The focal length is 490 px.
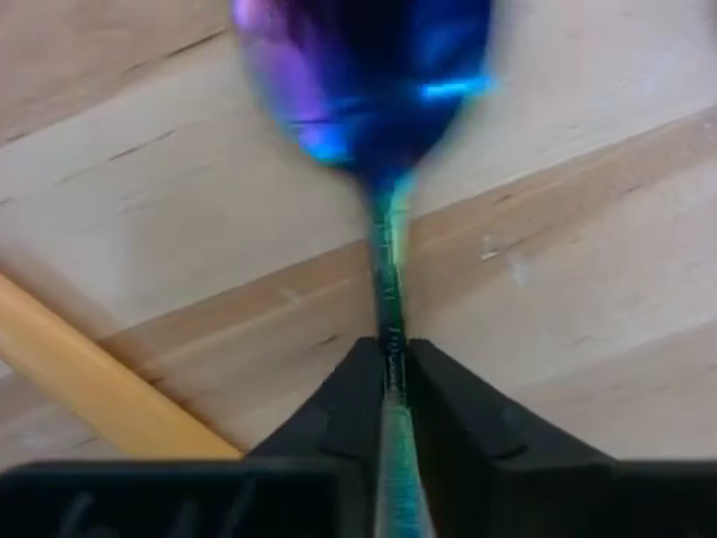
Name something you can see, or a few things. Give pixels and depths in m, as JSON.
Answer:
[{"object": "purple spoon", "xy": [369, 90], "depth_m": 0.086}, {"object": "orange-handled spoon", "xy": [50, 336], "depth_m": 0.100}]

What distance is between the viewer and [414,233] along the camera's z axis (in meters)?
0.098

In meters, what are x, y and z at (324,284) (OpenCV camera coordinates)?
(-0.007, 0.003, 0.101)

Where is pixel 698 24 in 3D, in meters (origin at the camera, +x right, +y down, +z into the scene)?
(0.061, -0.044, 0.087)

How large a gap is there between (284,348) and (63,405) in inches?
1.97

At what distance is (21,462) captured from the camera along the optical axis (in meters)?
0.114

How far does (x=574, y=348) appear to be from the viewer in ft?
0.348

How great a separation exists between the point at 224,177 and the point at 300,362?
0.140 feet

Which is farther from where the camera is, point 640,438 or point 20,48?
point 640,438

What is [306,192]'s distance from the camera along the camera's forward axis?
9.5cm

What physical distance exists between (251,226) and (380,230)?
26 mm

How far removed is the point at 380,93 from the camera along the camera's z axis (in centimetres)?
8.6

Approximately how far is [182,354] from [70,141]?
0.159 feet

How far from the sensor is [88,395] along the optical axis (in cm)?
10.3

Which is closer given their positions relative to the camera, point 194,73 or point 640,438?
point 194,73

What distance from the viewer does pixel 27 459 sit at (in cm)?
11.3

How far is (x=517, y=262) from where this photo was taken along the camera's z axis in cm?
10.0
